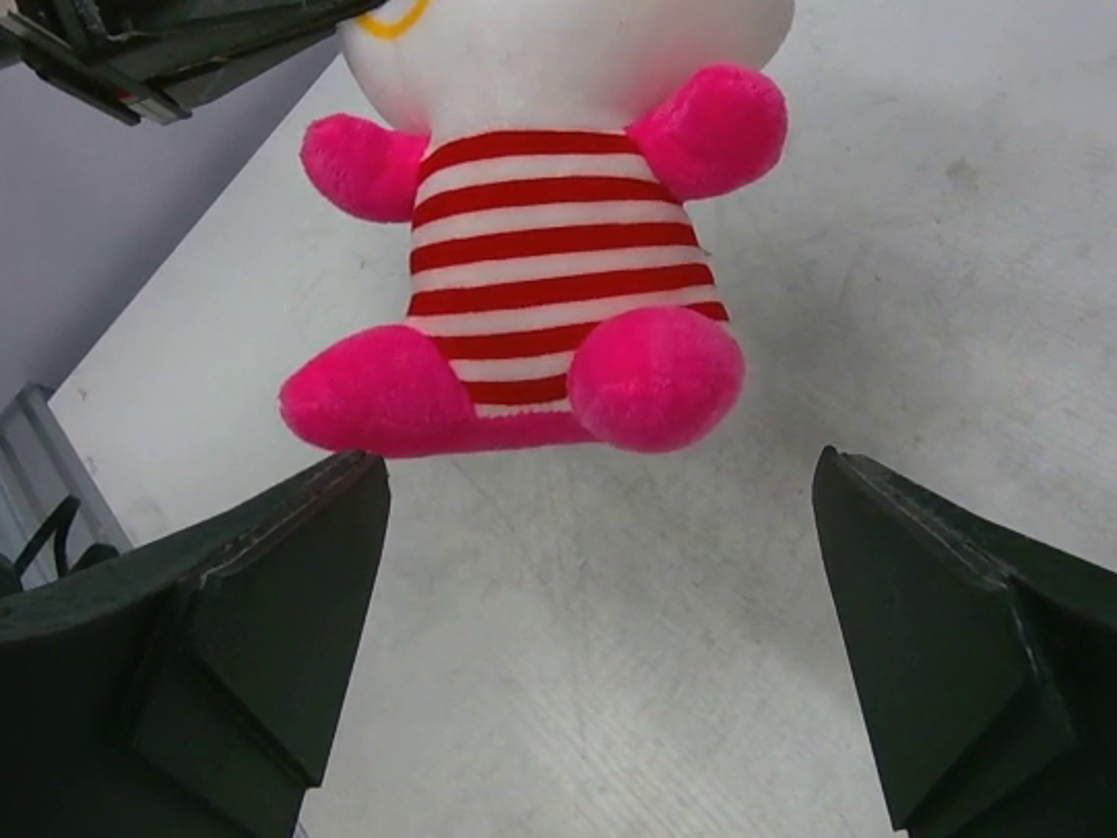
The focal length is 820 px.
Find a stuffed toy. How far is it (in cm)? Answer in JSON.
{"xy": [579, 29], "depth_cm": 19.3}
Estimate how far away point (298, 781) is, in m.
0.108
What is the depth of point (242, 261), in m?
0.585
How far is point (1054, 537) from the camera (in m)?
0.308
